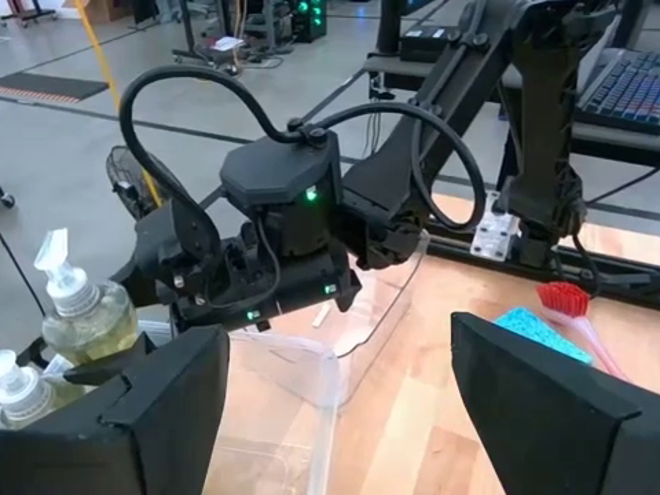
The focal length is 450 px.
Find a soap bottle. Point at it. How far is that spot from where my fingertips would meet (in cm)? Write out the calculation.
Where the fingertips would meet: pixel (335, 330), depth ≈ 11.0 cm
Soap bottle: pixel (90, 327), depth ≈ 30.6 cm
Ahead = object depth - fingertip depth = 30.6 - 11.0 = 19.6 cm
Right of the fingertips ≈ -15.1 cm
Down from the fingertips ≈ 3.3 cm
Straight-line distance = √(ahead² + right² + down²) = √(19.6² + (-15.1)² + 3.3²) = 25.0 cm
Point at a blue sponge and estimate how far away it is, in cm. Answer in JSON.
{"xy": [530, 322], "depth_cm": 56.0}
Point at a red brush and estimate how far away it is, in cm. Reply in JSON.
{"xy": [563, 296], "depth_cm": 56.8}
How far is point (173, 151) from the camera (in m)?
3.032
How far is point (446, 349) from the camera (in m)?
0.558
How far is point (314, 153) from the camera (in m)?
0.280
